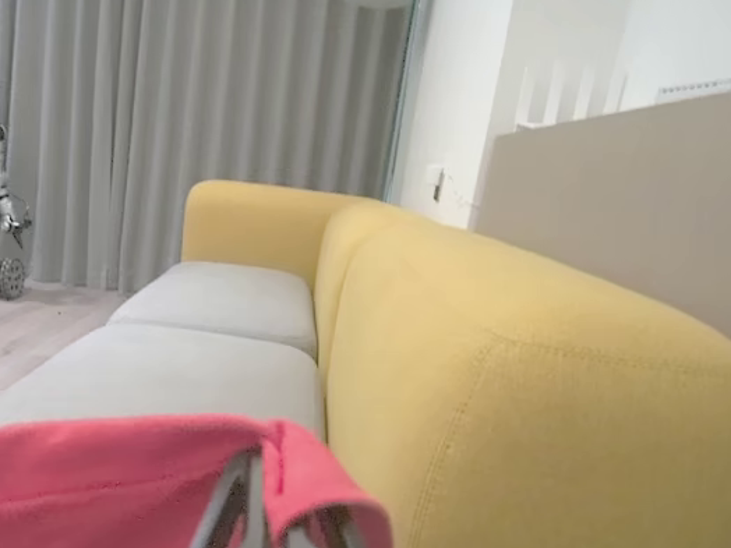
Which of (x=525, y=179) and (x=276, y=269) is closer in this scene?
(x=525, y=179)

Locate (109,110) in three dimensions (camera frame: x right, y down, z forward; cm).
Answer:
(-133.1, -84.4, 364.5)

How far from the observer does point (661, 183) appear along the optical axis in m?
0.944

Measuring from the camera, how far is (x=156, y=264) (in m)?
3.752

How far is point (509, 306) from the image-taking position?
602 mm

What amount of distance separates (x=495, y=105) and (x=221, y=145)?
7.155 ft

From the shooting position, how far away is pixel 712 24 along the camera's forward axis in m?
1.453

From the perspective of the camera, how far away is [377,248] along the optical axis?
4.386 feet

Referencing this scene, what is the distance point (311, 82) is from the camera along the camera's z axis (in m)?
3.739

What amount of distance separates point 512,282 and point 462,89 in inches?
65.90

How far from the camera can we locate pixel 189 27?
3659 mm

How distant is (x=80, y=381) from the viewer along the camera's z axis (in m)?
1.104

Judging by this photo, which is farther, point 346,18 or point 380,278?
point 346,18

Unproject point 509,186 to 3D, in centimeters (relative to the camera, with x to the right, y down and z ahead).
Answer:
(31.0, -18.4, 164.0)

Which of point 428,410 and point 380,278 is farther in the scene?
point 380,278

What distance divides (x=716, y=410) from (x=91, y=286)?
11.958 ft

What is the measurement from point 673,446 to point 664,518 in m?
0.056
